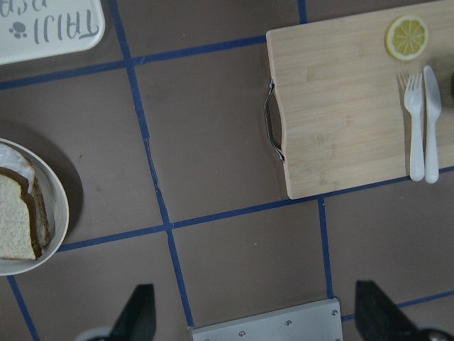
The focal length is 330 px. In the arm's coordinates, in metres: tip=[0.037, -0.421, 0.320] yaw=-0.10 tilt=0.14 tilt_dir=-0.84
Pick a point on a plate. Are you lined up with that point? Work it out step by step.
Plate: pixel (55, 200)
Spot straight below the gripper: (214, 166)
Offset right in the image ≈ -0.224 m
Offset up in the image ≈ -0.039 m
Image right, in the arm's axes = (cos(yaw), sin(yaw)) = (cos(-0.10), sin(-0.10)) = (0.995, -0.100)
Image up, in the arm's axes = (-sin(yaw), cos(yaw)) = (0.100, 0.995)
Move = offset right * image right + offset up * image up = -0.224 * (0.995, -0.100) + (-0.039) * (0.100, 0.995) = (-0.227, -0.016) m
Target = tip + move = (0.037, -0.421) + (-0.227, -0.016) = (-0.190, -0.437) m
Length of the move = sqrt((-0.227)^2 + (-0.016)^2) = 0.228 m
Lined up (within 0.02 m)? 0.228 >= 0.02, so no
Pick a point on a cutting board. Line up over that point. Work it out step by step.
Cutting board: pixel (345, 120)
Spot straight below the gripper: (214, 166)
Offset right in the image ≈ 0.187 m
Offset up in the image ≈ 0.061 m
Image right, in the arm's axes = (cos(yaw), sin(yaw)) = (cos(-0.10), sin(-0.10)) = (0.995, -0.100)
Image up, in the arm's axes = (-sin(yaw), cos(yaw)) = (0.100, 0.995)
Move = offset right * image right + offset up * image up = 0.187 * (0.995, -0.100) + 0.061 * (0.100, 0.995) = (0.192, 0.042) m
Target = tip + move = (0.037, -0.421) + (0.192, 0.042) = (0.229, -0.379) m
Length of the move = sqrt(0.192^2 + 0.042^2) = 0.197 m
Lined up before moving (within 0.02 m)? 0.197 >= 0.02, so no
